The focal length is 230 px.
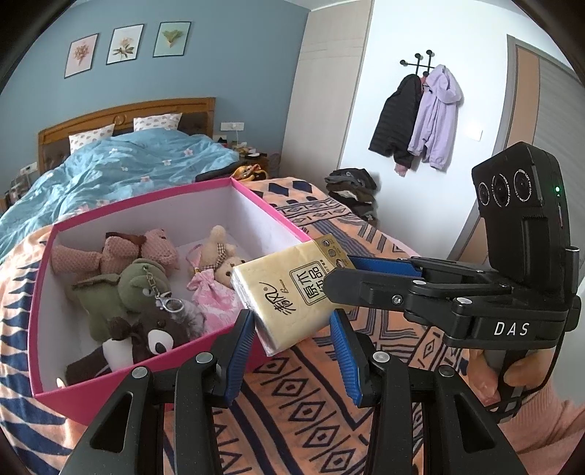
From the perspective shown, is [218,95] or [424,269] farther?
[218,95]

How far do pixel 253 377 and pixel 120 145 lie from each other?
1668mm

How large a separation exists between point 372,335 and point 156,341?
256 mm

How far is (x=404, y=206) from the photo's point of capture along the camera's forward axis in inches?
56.76

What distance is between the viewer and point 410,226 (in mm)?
1442

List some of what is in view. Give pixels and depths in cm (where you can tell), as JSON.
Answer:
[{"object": "pink box", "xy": [82, 394]}, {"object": "tissue pack", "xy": [293, 292], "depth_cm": 12.4}]

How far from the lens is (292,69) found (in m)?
1.76

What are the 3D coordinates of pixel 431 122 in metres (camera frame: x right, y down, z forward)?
(0.815, -0.808, 0.982)

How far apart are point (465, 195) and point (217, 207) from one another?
1.40 metres

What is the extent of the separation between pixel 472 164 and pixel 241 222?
139.2cm

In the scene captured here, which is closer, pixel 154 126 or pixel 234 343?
pixel 234 343

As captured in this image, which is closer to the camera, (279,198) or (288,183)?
(279,198)

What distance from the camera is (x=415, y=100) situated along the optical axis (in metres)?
1.02

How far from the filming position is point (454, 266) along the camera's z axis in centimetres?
13.2

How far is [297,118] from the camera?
6.574ft

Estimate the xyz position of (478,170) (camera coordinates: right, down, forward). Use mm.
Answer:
(139, -67, 119)

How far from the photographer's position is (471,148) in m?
0.92

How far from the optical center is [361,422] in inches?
7.20
